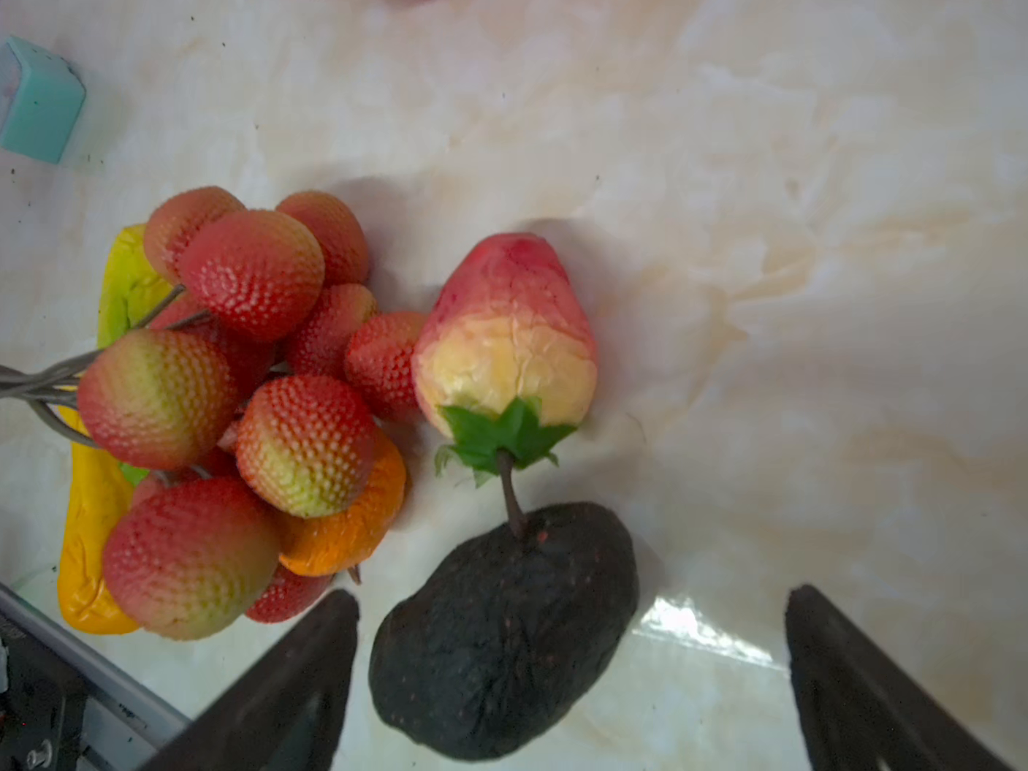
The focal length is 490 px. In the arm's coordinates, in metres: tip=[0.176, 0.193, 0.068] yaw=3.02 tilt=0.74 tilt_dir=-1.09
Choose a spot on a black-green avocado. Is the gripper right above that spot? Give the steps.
Black-green avocado: pixel (500, 640)
Going straight down, the gripper lands at: (622, 565)
Offset right in the image ~ -0.023 m
Offset up in the image ~ -0.013 m
Image right, in the arm's axes = (cos(yaw), sin(yaw)) = (cos(3.02), sin(3.02)) = (-0.993, 0.121)
Image up, in the arm's axes = (-sin(yaw), cos(yaw)) = (-0.121, -0.993)
Move = offset right * image right + offset up * image up = -0.023 * (-0.993, 0.121) + (-0.013) * (-0.121, -0.993) = (0.024, 0.010) m
Goal = tip + move = (0.176, 0.193) + (0.024, 0.010) = (0.200, 0.203) m
Length of the move = sqrt(0.024**2 + 0.010**2) = 0.026 m
Lined up (within 0.02 m)? 0.026 >= 0.02, so no
